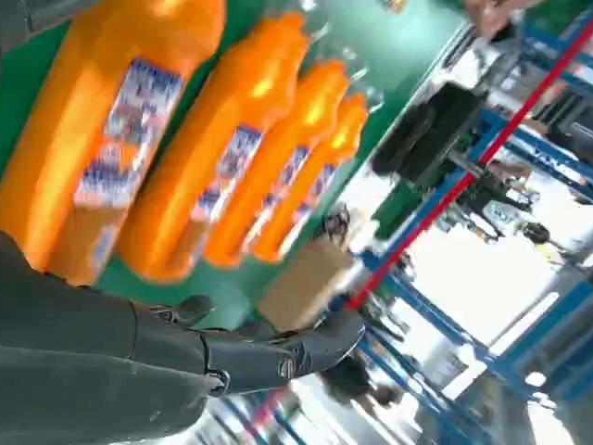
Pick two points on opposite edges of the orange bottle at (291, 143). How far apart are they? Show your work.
Actual size: about 28.0 cm
Opposite edges: (216, 265), (343, 61)
Size in the image = sqrt((343 - 216)^2 + (265 - 61)^2) = 240 px
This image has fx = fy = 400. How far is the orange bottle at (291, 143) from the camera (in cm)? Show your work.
Depth = focal length * actual size / size in the image = 400 * 28.0 / 240 = 46.7 cm
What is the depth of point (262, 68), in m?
0.33
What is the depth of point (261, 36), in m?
0.33
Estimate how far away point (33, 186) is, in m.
0.26
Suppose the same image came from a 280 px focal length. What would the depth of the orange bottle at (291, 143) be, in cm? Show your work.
Depth = focal length * actual size / size in the image = 280 * 28.0 / 240 = 32.7 cm
